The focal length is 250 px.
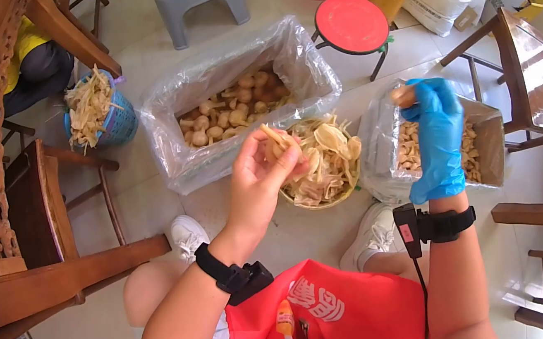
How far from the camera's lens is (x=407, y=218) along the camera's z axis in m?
0.28

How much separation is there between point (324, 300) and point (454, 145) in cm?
39.8

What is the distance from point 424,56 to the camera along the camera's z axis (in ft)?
2.65

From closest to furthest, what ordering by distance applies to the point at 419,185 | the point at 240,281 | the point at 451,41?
the point at 419,185, the point at 240,281, the point at 451,41

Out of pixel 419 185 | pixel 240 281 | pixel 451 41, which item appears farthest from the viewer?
pixel 451 41

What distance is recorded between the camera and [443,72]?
2.833 ft

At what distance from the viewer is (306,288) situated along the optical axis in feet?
1.68

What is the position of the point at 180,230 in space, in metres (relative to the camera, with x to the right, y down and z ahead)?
(-0.287, 0.190, 0.737)

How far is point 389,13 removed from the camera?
68.2cm

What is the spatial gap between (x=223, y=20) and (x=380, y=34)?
2.005ft

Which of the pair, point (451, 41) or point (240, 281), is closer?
point (240, 281)

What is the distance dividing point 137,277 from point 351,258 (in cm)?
59.1

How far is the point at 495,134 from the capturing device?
1.694ft

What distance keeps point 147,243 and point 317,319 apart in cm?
52.5

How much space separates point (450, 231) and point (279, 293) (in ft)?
1.17

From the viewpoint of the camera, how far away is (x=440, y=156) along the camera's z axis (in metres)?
0.23

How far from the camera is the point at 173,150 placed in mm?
564

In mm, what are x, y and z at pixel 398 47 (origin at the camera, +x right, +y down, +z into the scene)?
(488, -477, 821)

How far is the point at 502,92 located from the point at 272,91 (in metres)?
0.98

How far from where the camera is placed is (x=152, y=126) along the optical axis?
534mm

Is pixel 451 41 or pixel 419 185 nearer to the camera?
pixel 419 185

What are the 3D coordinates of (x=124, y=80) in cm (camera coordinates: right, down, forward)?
(-48.4, -26.5, 67.7)
